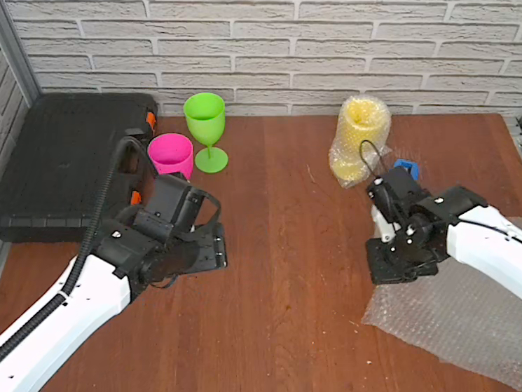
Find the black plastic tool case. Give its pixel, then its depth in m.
(75, 168), 1.039 m
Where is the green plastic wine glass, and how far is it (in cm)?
(206, 113), 104.3 cm
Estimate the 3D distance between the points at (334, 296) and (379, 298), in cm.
13.2
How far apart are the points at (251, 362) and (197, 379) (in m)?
0.095
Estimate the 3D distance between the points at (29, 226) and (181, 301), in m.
0.320
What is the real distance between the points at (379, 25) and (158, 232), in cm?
71.3
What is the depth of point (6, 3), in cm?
102.3
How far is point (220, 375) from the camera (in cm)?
85.3
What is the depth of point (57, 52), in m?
1.128
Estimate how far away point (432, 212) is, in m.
0.609
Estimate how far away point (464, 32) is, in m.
1.089
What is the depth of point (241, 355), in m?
0.875
